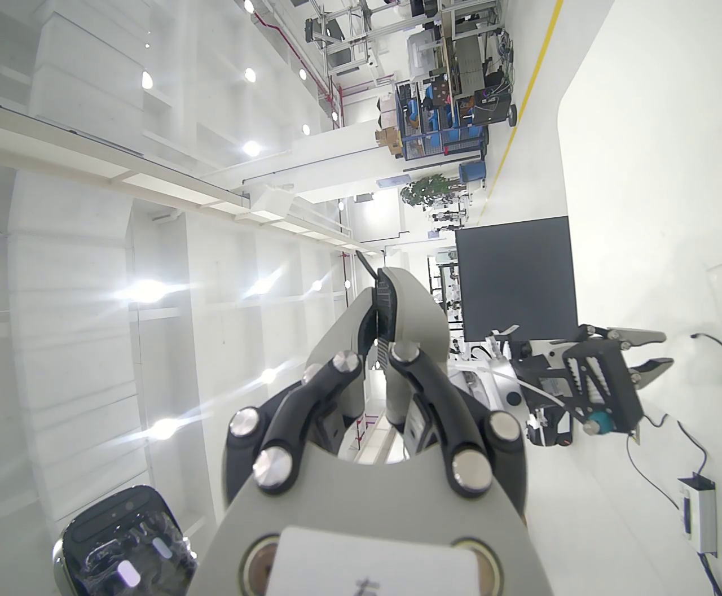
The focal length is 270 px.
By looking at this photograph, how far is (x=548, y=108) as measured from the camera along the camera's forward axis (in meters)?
2.277

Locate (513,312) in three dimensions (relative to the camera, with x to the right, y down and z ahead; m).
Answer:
(0.891, 0.162, 1.670)

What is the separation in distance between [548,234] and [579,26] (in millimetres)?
1400

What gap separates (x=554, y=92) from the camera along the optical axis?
2.110 m

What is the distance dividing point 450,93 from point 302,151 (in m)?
2.848

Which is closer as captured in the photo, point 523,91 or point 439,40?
point 523,91

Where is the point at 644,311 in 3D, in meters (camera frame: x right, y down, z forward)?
(0.414, 0.038, 0.390)

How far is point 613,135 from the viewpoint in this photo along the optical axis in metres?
0.423

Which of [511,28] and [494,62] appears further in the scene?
[494,62]

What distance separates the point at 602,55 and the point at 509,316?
1.472 m

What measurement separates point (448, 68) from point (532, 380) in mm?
4280

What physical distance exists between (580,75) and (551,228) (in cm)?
133.0

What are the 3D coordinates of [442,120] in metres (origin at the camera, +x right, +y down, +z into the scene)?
(1.148, -2.622, 4.180)

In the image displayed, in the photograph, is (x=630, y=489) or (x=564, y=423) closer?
(x=630, y=489)

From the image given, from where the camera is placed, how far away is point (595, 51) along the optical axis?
0.426 m

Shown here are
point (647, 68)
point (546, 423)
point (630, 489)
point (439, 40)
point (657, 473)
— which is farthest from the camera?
point (439, 40)

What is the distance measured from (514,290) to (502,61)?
129.16 inches

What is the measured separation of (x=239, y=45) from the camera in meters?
4.558

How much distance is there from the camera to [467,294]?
5.582 feet

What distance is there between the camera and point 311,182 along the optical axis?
5.084 m

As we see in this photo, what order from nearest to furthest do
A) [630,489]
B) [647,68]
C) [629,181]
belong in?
[647,68] → [629,181] → [630,489]

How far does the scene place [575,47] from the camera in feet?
5.471

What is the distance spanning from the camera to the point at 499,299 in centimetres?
167.8
